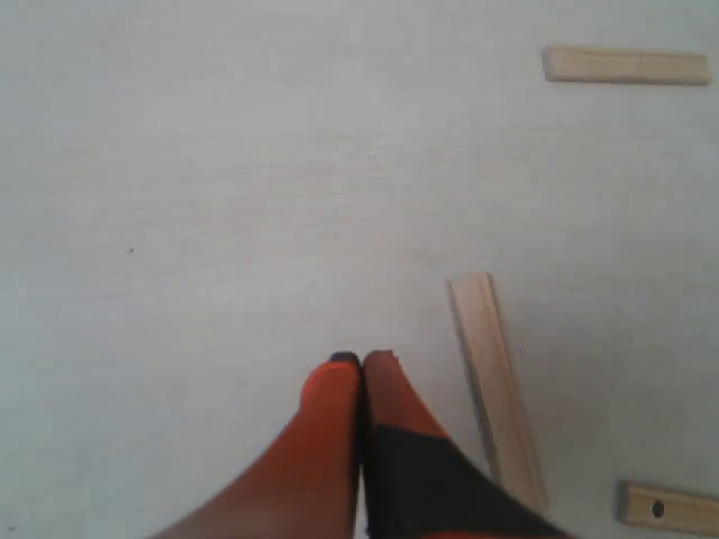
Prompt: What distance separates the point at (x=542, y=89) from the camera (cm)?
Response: 29.8 centimetres

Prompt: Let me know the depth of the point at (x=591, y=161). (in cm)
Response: 30.0 centimetres

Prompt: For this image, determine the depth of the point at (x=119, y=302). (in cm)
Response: 21.3 centimetres

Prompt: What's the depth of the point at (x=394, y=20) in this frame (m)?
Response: 0.276 metres

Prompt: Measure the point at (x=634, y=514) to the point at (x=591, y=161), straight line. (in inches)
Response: 6.9 inches

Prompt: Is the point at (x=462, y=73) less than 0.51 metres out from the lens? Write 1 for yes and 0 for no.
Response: 1

